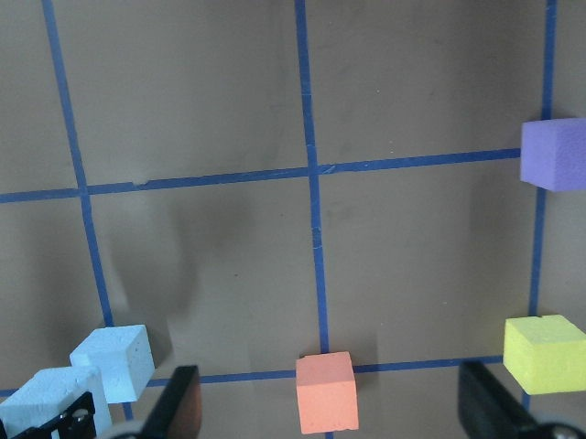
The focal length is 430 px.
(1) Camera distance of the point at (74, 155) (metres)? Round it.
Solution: about 0.45 m
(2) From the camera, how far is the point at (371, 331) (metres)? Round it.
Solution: about 0.49 m
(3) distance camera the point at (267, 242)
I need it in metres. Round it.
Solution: about 0.47 m
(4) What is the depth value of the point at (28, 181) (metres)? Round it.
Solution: about 0.45 m
